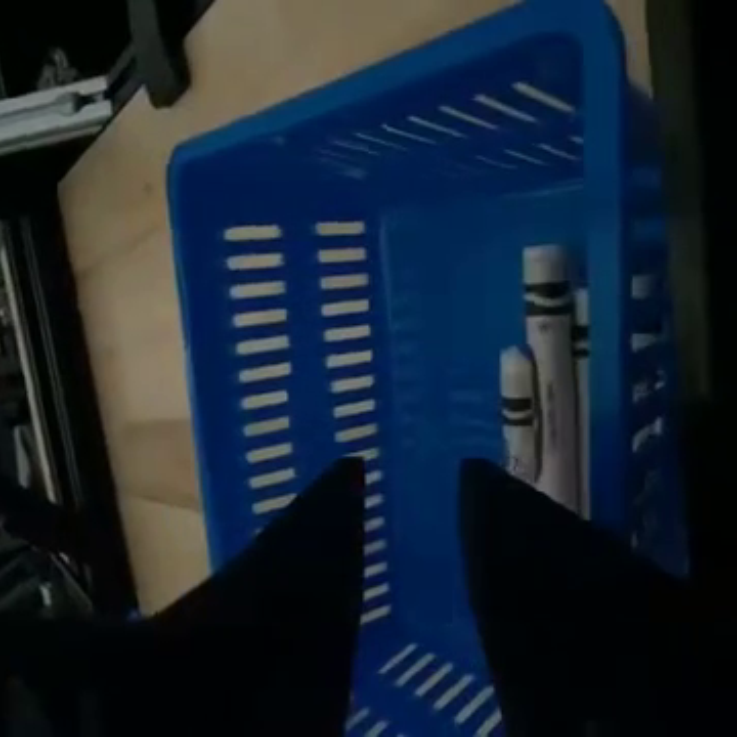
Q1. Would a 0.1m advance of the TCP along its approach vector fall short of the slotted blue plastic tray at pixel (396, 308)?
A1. no

